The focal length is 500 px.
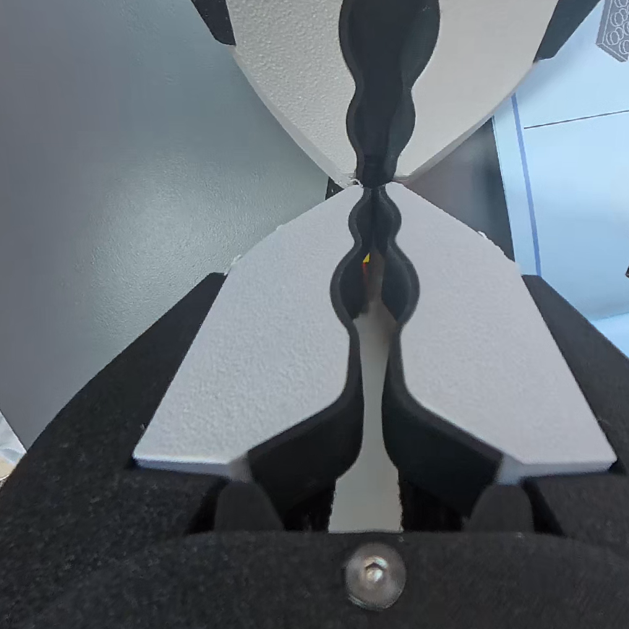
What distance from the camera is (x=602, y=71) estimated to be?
0.115 m

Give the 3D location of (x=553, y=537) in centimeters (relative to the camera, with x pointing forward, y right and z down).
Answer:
(6.0, 2.8, 2.5)

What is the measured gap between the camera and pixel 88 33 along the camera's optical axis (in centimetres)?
14.2

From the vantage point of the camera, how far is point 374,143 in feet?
0.445

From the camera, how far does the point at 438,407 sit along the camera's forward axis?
72 mm

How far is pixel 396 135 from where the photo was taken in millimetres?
113

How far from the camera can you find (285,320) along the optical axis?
0.283ft

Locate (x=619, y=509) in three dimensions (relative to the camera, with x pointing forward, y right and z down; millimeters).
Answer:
(60, 37, 22)

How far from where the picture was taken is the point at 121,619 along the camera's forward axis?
0.054 meters

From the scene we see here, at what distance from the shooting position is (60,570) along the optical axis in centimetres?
6.2

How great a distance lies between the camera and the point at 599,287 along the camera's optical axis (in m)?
0.130
